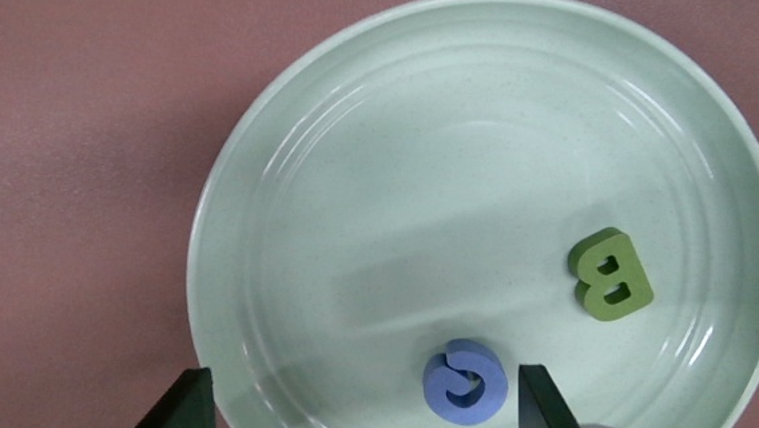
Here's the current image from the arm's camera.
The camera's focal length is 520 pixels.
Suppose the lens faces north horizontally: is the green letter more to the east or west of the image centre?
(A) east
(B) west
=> A
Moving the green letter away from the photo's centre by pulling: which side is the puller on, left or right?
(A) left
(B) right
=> B
